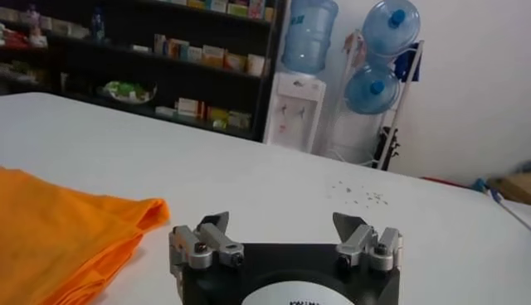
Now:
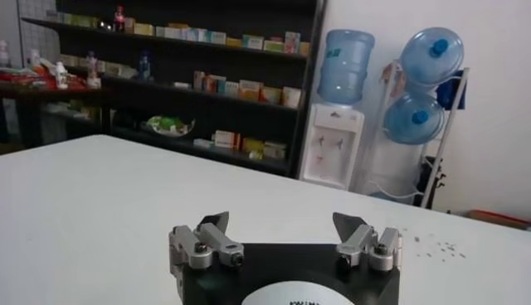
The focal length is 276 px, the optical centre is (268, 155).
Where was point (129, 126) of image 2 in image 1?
[84, 91]
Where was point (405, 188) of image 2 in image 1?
[363, 156]
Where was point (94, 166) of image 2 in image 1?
[33, 123]
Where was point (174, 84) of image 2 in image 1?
[133, 47]
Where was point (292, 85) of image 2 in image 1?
[256, 53]
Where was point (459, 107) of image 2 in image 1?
[413, 79]
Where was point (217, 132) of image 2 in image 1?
[181, 99]
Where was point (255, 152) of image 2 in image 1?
[220, 120]
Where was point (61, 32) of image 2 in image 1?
out of view
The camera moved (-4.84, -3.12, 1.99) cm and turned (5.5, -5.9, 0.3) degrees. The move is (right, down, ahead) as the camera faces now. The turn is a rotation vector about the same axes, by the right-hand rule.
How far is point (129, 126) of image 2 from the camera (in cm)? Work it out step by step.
Same point in image 1: (84, 91)
Lens distortion: small
Without the rotation = (84, 91) rotated by (-5.5, 5.9, -0.3) degrees = (125, 122)
Disparity in x = 125 − 129 = -4 px, too small to triangulate
Depth by eye ≈ 208.9 cm
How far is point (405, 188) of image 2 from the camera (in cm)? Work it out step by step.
Same point in image 1: (363, 156)
Lens distortion: small
Without the rotation = (363, 156) rotated by (-5.5, 5.9, -0.3) degrees = (397, 183)
Disparity in x = 397 − 405 = -8 px, too small to triangulate
Depth by eye ≈ 185.5 cm
